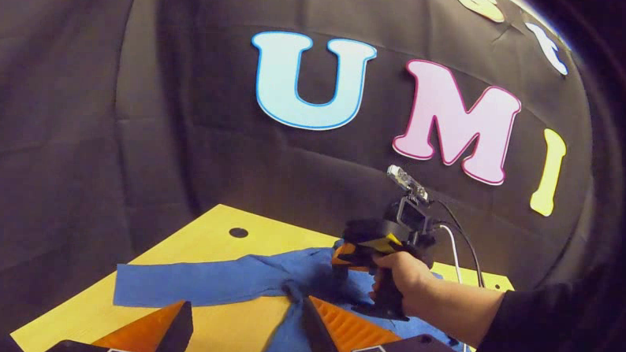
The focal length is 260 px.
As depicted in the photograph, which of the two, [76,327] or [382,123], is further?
[382,123]

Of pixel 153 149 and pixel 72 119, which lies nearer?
pixel 72 119

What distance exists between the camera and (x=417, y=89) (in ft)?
1.942

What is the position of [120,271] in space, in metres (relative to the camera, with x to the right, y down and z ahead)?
(-0.344, 0.196, 0.328)

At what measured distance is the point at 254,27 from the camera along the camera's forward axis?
1.919 feet

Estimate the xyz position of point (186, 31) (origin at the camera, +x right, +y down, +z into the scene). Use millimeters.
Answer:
(-344, -538, 598)

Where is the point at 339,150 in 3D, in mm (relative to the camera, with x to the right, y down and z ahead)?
(73, -77, 674)

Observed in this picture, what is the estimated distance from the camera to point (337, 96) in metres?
0.629

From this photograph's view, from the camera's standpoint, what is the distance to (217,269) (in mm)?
433

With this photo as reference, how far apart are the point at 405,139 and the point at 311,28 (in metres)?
0.408

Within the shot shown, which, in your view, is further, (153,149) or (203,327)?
(153,149)

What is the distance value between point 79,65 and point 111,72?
124 millimetres

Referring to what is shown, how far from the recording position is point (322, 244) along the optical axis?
65.8 cm

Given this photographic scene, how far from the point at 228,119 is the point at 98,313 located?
636mm

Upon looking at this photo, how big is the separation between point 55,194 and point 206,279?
21.74 inches

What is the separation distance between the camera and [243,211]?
0.738 metres

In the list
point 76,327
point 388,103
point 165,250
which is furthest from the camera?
point 388,103

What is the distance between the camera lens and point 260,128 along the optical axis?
2.241ft

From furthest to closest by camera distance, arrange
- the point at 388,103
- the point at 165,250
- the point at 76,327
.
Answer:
the point at 388,103 > the point at 165,250 > the point at 76,327

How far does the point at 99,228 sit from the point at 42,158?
347 millimetres

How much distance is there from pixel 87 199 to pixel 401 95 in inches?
38.42

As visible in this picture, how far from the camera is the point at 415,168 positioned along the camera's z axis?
66.3 centimetres

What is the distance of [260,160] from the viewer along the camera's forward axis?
71.3 centimetres
